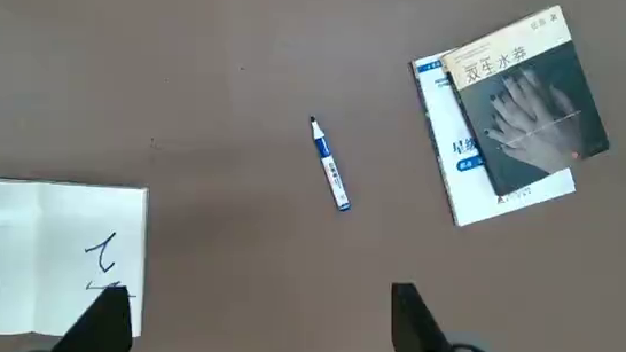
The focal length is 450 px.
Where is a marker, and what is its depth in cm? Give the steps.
Pixel: (319, 138)
Edges: (311, 117), (345, 210)
Size in the image = √((345 - 311)² + (210 - 117)²) = 99 px
Physical size ≈ 13.6 cm
Depth = focal length · physical size / size in the image = 450 · 13.6 / 99 = 61.8 cm
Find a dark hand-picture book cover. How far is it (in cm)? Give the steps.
Pixel: (518, 78)
Edges: (499, 30), (556, 171)
Size in the image = √((556 - 499)² + (171 - 30)²) = 152 px
Physical size ≈ 20.7 cm
Depth = focal length · physical size / size in the image = 450 · 20.7 / 152 = 61.3 cm
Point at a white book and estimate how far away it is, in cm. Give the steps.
Pixel: (44, 244)
Edges: (32, 330), (38, 182)
Size in the image = √((38 - 32)² + (330 - 182)²) = 148 px
Physical size ≈ 20.6 cm
Depth = focal length · physical size / size in the image = 450 · 20.6 / 148 = 62.6 cm
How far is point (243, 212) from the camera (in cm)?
61.6
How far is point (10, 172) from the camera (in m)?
0.602
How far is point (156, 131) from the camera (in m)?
0.605
